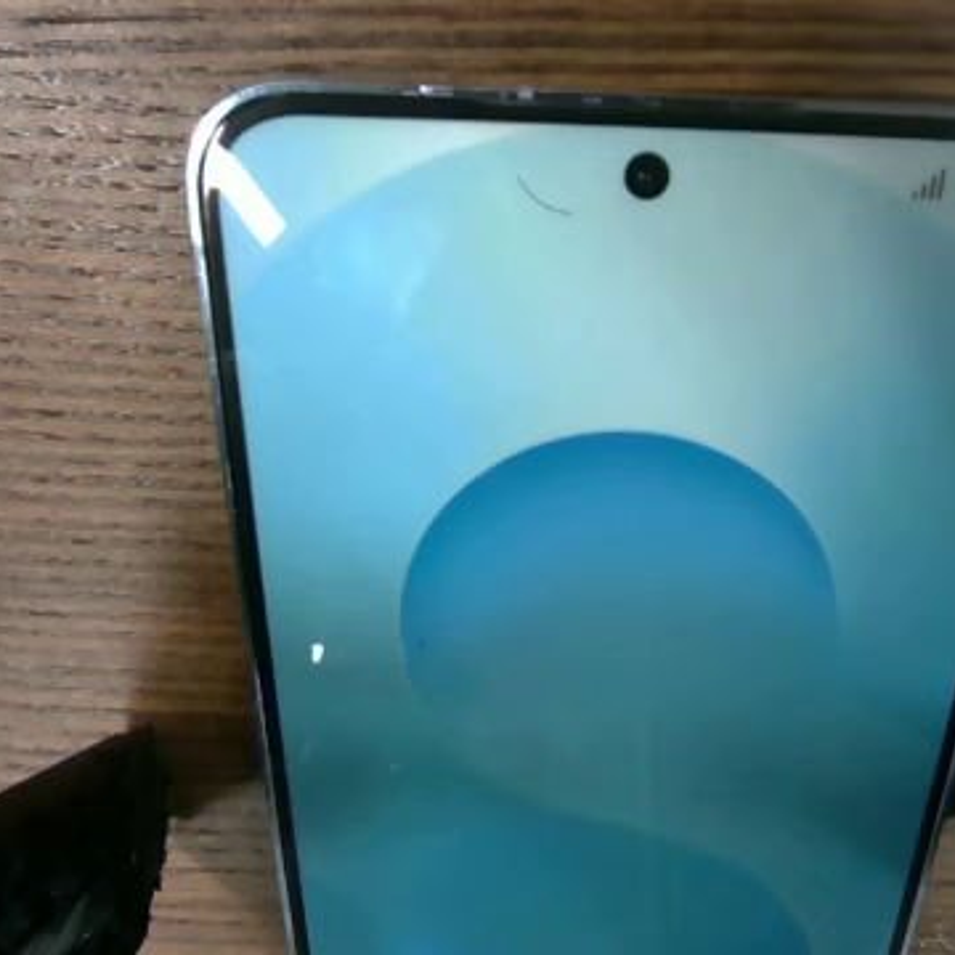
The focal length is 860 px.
The up/down move of the end effector in its own frame that lines it up with the phone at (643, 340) is 0.050 meters up.
From where the picture was taken, the phone is about 0.075 meters away.
Relative to the jaws, the side-to-side position of the phone is 0.006 meters to the right.
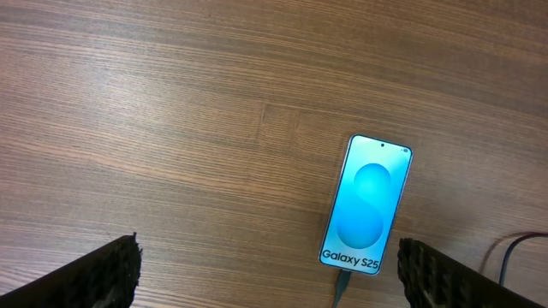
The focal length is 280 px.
From where the picture was taken, the phone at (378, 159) is about 0.297 meters away.
Relative to the jaws, the side-to-side position of the phone is 0.111 meters to the right.
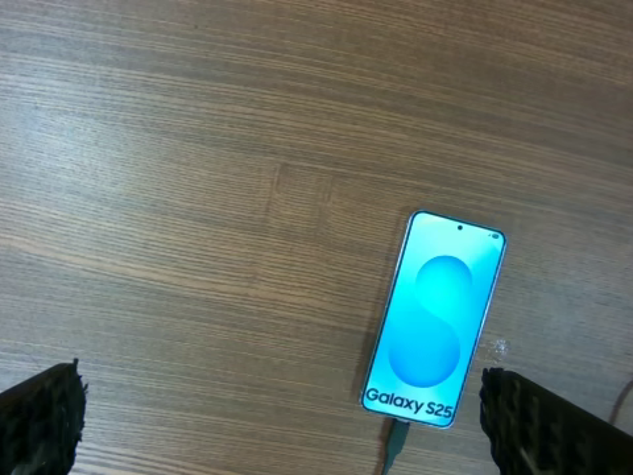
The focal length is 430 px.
From where the picture was taken, the phone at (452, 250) is about 0.297 meters away.
Relative to the jaws, the side-to-side position of the phone is 0.113 meters to the right.
